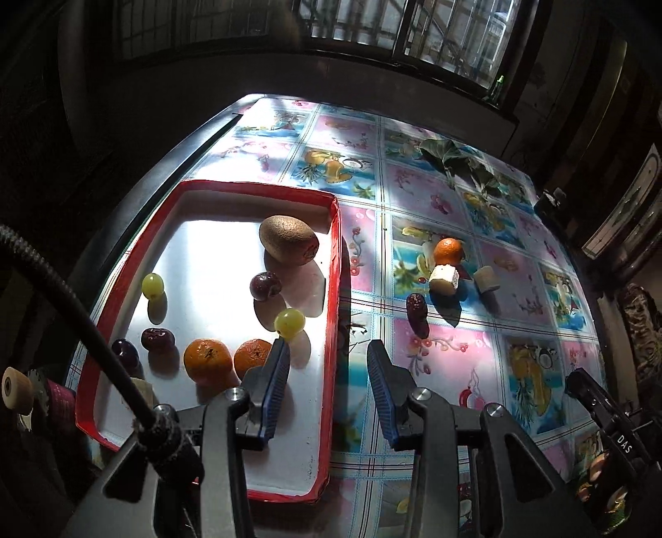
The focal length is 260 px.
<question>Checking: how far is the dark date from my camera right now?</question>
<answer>0.231 metres</answer>
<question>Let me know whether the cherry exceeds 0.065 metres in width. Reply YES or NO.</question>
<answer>NO</answer>
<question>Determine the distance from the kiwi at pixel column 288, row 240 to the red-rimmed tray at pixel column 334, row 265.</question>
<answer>0.048 metres</answer>
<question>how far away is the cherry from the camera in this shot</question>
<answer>0.211 metres</answer>
